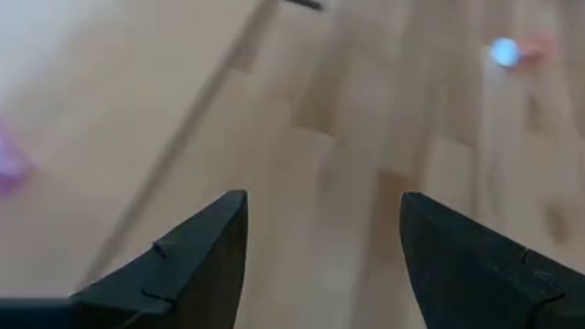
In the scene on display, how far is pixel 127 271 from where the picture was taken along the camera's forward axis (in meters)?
0.066

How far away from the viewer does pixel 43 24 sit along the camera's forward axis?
0.747ft

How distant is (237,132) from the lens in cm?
38.5

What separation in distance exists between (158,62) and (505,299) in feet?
0.643

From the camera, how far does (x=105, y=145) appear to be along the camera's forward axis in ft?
0.633

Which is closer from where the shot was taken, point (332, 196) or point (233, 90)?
point (332, 196)

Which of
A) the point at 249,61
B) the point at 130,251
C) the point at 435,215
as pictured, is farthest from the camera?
the point at 249,61

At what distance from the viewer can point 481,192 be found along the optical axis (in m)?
0.376

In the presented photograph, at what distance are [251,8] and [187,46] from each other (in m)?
0.046

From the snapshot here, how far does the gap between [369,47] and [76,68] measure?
0.316 meters

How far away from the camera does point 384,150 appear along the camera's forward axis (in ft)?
1.278

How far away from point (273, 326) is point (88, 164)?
17.7cm

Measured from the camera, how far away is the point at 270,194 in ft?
1.171

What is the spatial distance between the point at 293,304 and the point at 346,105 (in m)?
0.187

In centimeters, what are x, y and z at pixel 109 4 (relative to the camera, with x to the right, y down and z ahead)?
(-10.1, -8.8, 24.0)

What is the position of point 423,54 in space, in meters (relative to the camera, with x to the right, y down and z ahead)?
(0.137, -0.115, 0.459)

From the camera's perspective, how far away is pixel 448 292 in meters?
0.085

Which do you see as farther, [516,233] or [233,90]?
[233,90]

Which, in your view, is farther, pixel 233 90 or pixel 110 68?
pixel 233 90

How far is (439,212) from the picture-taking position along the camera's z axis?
0.306ft

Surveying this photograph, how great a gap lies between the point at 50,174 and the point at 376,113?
0.962 feet

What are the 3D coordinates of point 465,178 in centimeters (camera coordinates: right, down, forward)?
(14.9, 1.1, 38.3)

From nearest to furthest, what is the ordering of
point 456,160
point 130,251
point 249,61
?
point 130,251 < point 456,160 < point 249,61
